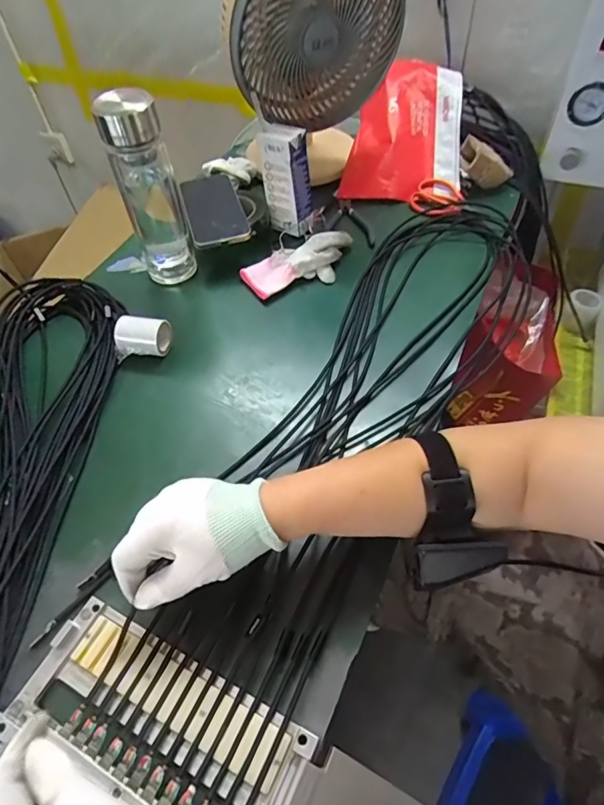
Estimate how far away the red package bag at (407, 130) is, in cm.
72.5
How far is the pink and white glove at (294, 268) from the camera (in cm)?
61.6
